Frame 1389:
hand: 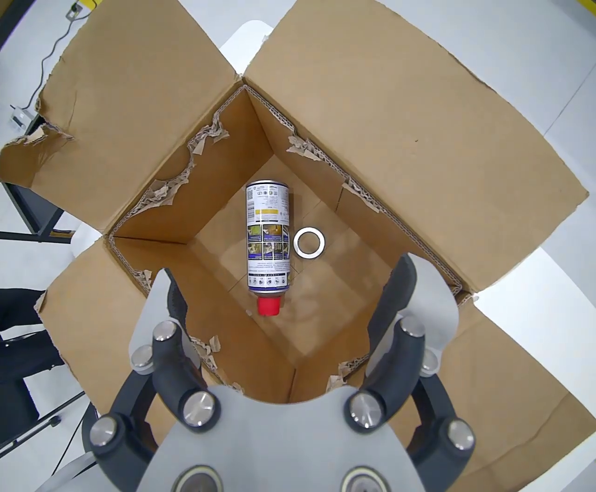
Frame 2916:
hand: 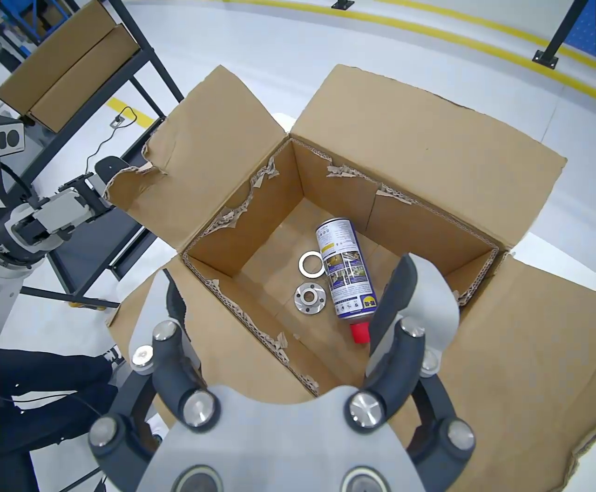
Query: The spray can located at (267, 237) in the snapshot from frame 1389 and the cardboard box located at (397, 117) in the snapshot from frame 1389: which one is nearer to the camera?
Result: the cardboard box
